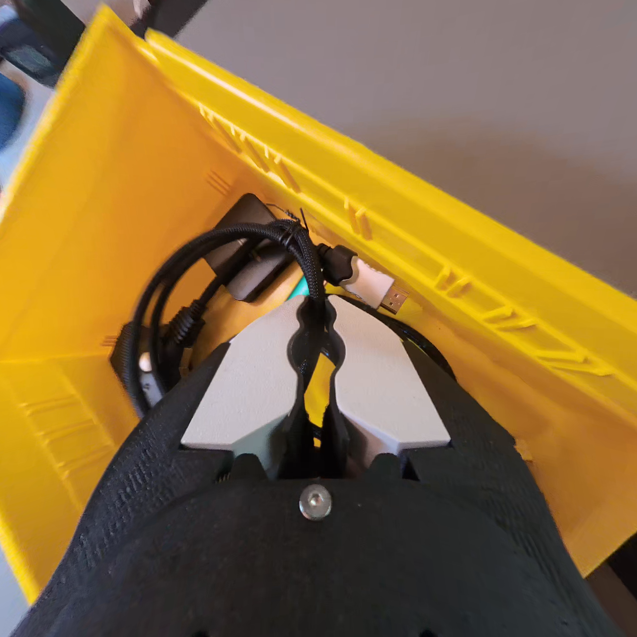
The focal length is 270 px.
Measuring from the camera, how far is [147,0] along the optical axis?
249 millimetres

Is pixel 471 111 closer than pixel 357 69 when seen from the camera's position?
Yes

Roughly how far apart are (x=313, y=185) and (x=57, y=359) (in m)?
0.223

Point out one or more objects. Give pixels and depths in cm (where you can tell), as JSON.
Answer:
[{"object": "silver HDMI plug", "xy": [374, 285], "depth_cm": 14.0}, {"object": "black braided HDMI cable", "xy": [307, 262]}, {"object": "switch", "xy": [248, 275], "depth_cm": 19.0}, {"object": "yellow bin", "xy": [396, 210], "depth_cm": 8.7}]

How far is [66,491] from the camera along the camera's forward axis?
13.9 centimetres

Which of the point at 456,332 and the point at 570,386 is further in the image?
the point at 456,332

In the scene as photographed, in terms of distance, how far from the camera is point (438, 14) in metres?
0.176

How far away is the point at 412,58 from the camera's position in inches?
7.07

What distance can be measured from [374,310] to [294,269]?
0.239ft

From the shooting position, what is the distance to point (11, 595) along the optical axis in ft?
0.704

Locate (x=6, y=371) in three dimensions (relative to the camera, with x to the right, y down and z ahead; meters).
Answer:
(-0.197, 0.033, 0.169)

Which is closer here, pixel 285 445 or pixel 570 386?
pixel 285 445

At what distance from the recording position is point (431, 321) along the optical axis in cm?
16.3

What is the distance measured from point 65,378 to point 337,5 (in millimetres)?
335

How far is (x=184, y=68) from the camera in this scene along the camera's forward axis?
4.17 inches

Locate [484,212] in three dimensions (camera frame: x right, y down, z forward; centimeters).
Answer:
(10.0, -6.4, 16.1)

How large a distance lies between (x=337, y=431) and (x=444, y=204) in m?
0.068

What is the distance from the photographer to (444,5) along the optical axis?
175mm
